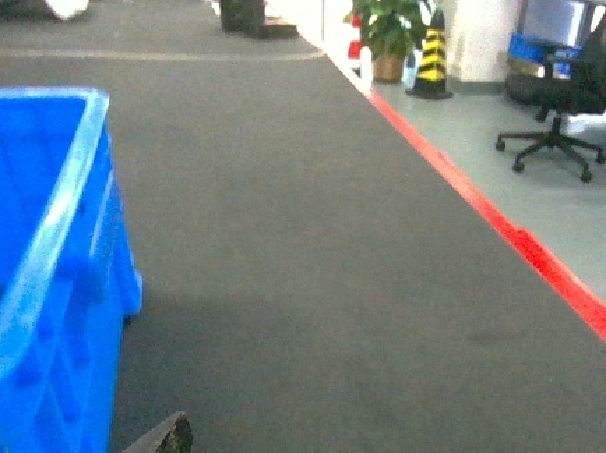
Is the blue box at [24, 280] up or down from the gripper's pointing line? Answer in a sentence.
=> It's down.
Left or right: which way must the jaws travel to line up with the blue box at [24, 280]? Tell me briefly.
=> Left, I think.
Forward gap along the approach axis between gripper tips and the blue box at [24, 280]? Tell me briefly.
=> About 0.122 meters.
